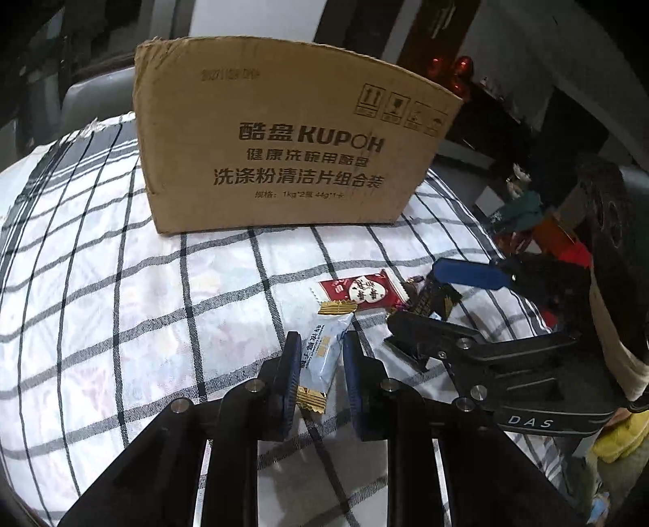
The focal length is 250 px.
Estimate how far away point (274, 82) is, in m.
0.107
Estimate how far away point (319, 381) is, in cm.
11.7
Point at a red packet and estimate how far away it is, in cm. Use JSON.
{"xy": [379, 290], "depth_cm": 17.5}
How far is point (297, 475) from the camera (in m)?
0.109
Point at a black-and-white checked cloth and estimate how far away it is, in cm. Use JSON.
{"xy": [120, 319], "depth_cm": 13.0}
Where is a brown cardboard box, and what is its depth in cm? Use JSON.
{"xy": [253, 130], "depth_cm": 13.0}
